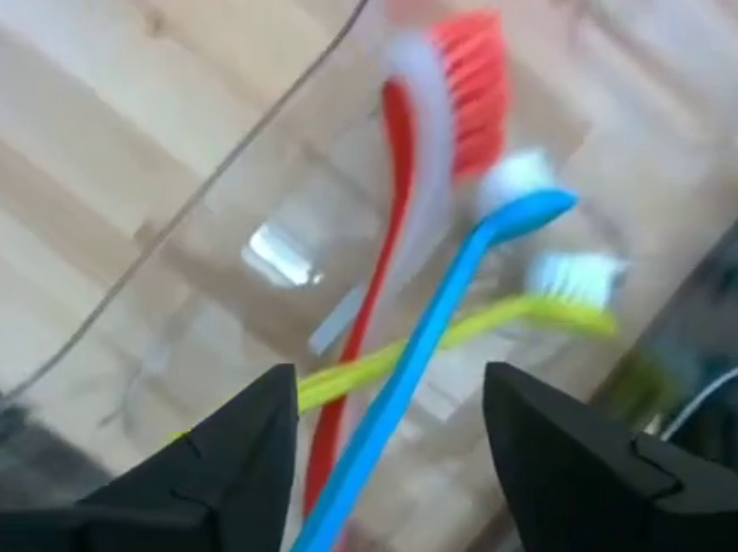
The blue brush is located 14 cm from the end effector's fingertips.
